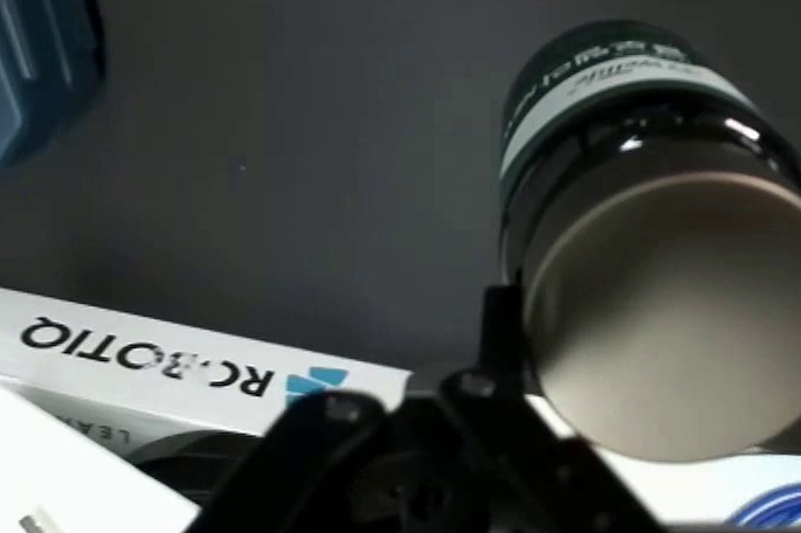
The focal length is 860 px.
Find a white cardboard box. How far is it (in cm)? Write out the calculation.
Position in the image: (137, 378)
Endpoints: (92, 437), (117, 313)
Size in the image = √((117 − 92)² + (437 − 313)²) = 126 px
Physical size ≈ 8.6 cm
Depth = focal length × physical size / size in the image = 860 × 8.6 / 126 = 58.7 cm
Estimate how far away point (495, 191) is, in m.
0.55
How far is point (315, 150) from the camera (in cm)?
54.0
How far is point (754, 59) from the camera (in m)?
0.50
